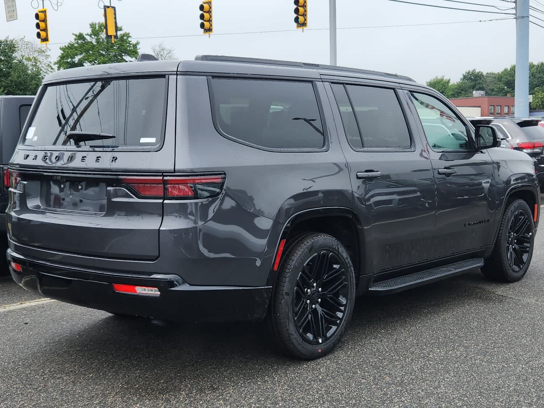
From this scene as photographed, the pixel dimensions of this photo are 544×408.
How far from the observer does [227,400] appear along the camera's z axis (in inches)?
129

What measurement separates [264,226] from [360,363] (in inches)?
44.2

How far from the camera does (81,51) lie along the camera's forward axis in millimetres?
60256

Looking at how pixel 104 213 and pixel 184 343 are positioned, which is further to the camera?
pixel 184 343

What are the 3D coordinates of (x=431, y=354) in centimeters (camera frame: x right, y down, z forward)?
(104, 98, 393)

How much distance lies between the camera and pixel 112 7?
1841 centimetres

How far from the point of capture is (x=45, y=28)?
19455 millimetres

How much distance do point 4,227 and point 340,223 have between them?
3.78m

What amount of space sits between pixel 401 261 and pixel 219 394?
1.82m

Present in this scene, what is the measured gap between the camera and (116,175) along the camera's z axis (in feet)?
10.8

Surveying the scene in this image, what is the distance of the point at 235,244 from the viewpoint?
3.33m

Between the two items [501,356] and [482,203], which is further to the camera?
[482,203]

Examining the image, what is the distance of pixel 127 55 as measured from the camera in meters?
60.6

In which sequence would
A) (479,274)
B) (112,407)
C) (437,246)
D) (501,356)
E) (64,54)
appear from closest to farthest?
(112,407) → (501,356) → (437,246) → (479,274) → (64,54)

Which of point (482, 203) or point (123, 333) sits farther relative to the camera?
point (482, 203)

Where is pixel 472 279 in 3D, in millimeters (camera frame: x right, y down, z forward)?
(2020, 767, 6101)

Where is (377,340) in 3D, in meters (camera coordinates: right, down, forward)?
(0.74, 0.95, 4.23)

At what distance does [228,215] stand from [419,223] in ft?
6.10

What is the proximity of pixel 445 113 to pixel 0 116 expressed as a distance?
4.49 m

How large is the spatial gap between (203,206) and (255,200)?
339 millimetres

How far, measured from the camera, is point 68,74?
151 inches

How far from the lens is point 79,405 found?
3215mm

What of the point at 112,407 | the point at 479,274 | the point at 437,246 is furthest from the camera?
the point at 479,274
